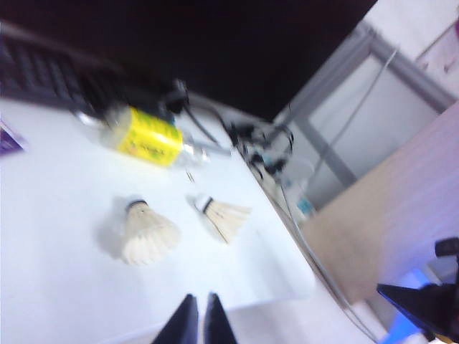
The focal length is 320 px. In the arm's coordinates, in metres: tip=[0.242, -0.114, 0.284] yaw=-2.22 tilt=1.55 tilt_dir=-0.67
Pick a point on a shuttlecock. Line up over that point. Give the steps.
Shuttlecock: pixel (226, 218)
Going straight down, the gripper lands: below the image
Offset right in the image: about 0.129 m
Offset up in the image: about 0.323 m
Image right, in the arm's axes = (cos(yaw), sin(yaw)) = (cos(-2.22), sin(-2.22)) = (-0.605, -0.797)
Image up, in the arm's axes = (-sin(yaw), cos(yaw)) = (0.797, -0.605)
Move = offset right * image right + offset up * image up = 0.129 * (-0.605, -0.797) + 0.323 * (0.797, -0.605) = (0.179, -0.298) m
Goal = tip + move = (0.242, -0.114) + (0.179, -0.298) = (0.421, -0.412) m
Length of the move = sqrt(0.179^2 + (-0.298)^2) = 0.348 m
Already lined up (within 0.02 m)? 0.348 >= 0.02, so no
